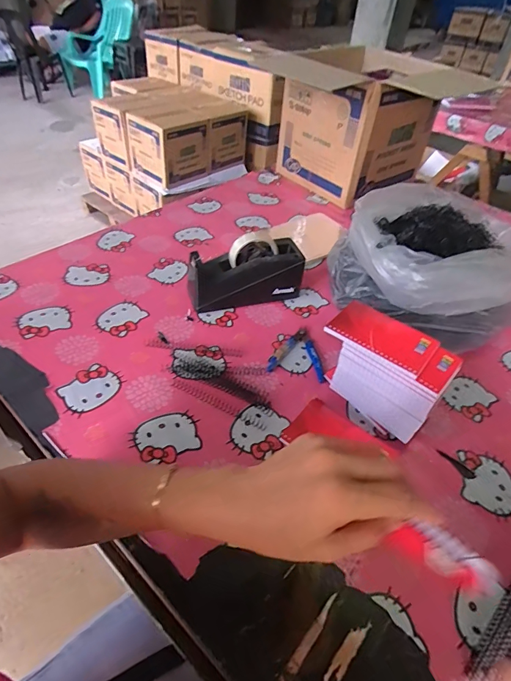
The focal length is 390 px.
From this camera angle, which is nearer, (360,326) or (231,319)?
(360,326)

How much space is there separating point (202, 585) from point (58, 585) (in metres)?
1.035

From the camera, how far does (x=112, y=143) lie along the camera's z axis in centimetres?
240.4

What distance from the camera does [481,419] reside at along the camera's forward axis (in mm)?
590

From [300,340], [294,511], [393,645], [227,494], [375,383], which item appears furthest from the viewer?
[300,340]

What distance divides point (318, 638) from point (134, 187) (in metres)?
2.478

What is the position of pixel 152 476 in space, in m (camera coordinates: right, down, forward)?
(-0.084, 0.111, 0.322)

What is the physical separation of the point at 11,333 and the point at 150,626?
1.589ft

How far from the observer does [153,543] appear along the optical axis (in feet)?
1.406

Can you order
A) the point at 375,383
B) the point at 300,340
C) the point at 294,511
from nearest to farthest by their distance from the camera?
the point at 294,511 < the point at 375,383 < the point at 300,340

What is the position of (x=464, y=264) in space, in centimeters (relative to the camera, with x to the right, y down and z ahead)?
(30.4, -11.1, 57.5)

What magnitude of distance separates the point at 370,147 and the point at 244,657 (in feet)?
3.399

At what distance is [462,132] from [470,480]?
2.124 meters

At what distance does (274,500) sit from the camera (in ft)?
0.864

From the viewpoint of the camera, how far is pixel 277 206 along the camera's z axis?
3.522ft

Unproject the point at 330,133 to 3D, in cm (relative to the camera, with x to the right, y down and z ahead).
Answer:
(19.3, -53.2, 101.5)

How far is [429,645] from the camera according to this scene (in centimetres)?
38.6

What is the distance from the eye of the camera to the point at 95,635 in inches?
20.45

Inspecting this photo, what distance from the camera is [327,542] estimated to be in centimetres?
25.8

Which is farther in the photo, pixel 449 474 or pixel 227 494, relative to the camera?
pixel 449 474

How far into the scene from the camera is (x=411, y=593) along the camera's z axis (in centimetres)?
41.4

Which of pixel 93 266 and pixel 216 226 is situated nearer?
pixel 93 266

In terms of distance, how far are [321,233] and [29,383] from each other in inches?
30.67
